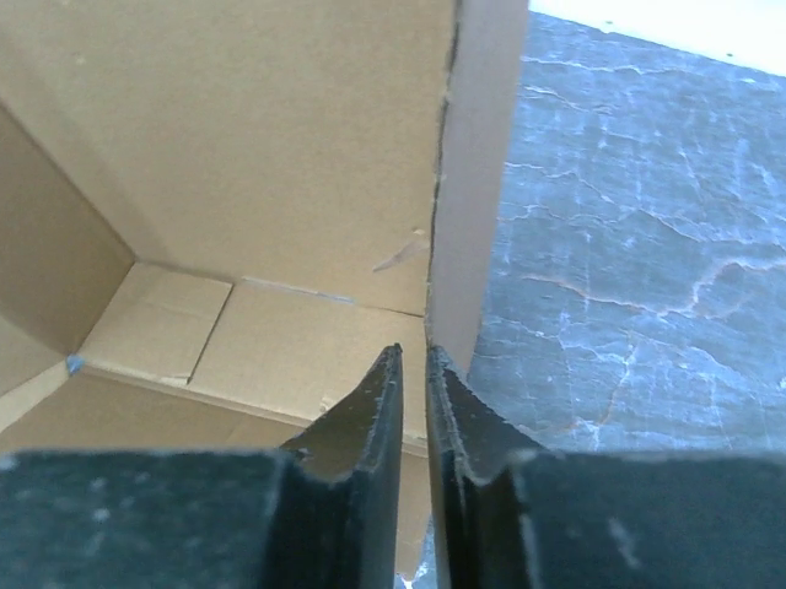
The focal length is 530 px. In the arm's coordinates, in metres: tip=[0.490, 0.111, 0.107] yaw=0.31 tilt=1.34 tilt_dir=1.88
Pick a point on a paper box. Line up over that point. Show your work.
Paper box: at (202, 171)
Spot straight below the gripper: (420, 428)
Offset right in the image ≈ -0.078 m
Offset up in the image ≈ 0.078 m
Image right, in the arm's axes = (cos(yaw), sin(yaw)) = (cos(0.31), sin(0.31)) = (0.952, 0.305)
Image up, in the arm's axes = (-sin(yaw), cos(yaw)) = (-0.305, 0.952)
Move = offset right × image right + offset up × image up = -0.078 × (0.952, 0.305) + 0.078 × (-0.305, 0.952) = (-0.098, 0.050) m
Goal = tip + move = (0.490, 0.111) + (-0.098, 0.050) = (0.392, 0.161) m
Distance to move = √((-0.098)² + 0.050²) = 0.110 m
Lined up to begin with (within 0.02 m)? 0.110 ≥ 0.02, so no
